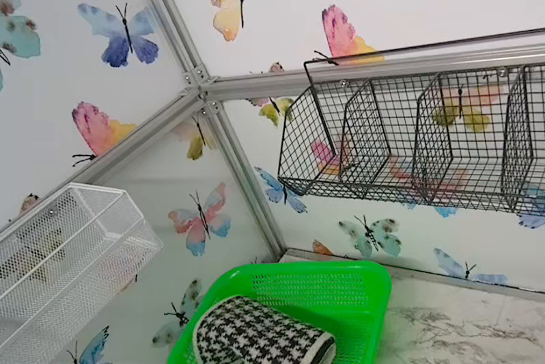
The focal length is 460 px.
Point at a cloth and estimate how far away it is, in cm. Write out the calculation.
Pixel: (245, 334)
Edge pixels: (194, 328), (332, 359)
Size in pixels = √((332 - 194)² + (359 - 328)²) = 141 px
Actual size ≈ 24.8 cm
Depth = focal length × actual size / size in pixels = 460 × 24.8 / 141 = 80.9 cm
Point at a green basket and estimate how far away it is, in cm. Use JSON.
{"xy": [332, 294], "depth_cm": 87.0}
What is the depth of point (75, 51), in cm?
72.9
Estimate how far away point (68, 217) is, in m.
0.686
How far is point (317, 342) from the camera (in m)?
0.738
